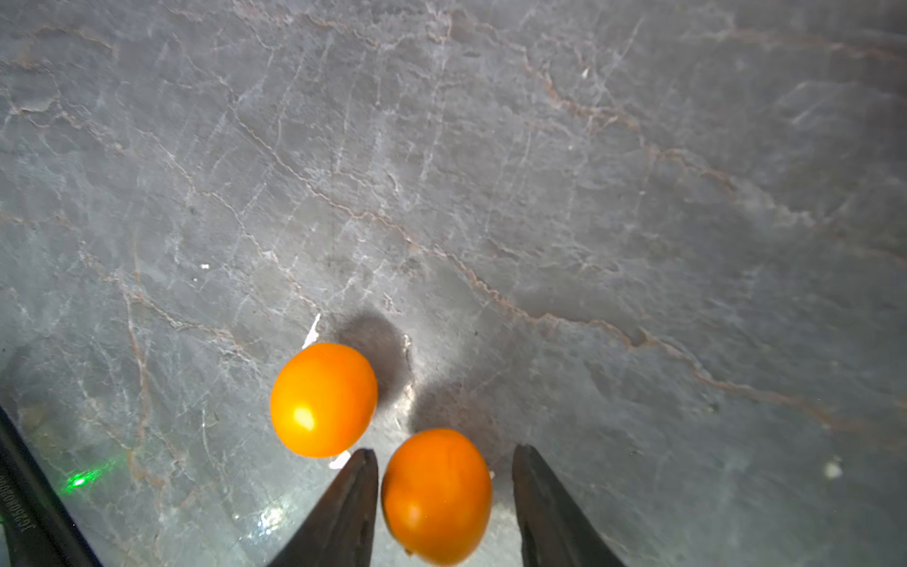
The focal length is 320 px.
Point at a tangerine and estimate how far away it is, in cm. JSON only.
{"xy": [436, 496], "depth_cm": 8.3}
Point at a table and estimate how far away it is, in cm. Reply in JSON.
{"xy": [491, 171], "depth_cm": 10.7}
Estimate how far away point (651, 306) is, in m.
0.095
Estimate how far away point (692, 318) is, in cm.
9.3
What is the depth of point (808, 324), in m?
0.086
